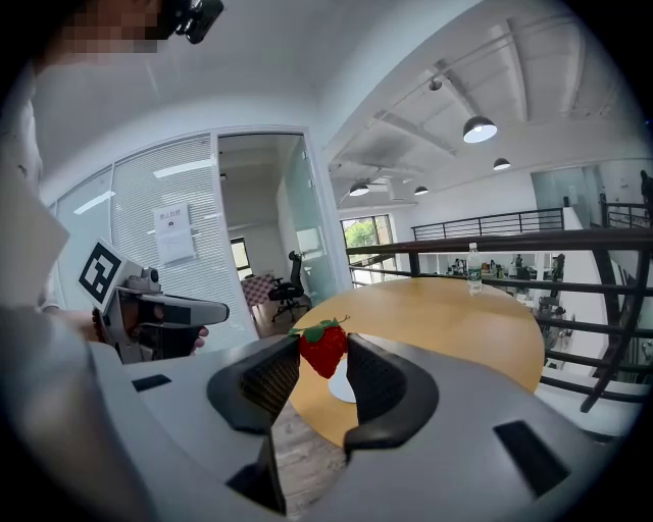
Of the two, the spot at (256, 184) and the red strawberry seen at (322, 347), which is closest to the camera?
red strawberry seen at (322, 347)
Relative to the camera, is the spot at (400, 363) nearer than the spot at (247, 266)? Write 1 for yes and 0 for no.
1
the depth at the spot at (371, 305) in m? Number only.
0.76
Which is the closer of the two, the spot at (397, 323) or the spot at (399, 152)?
spot at (397, 323)
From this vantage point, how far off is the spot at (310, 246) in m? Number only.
2.01
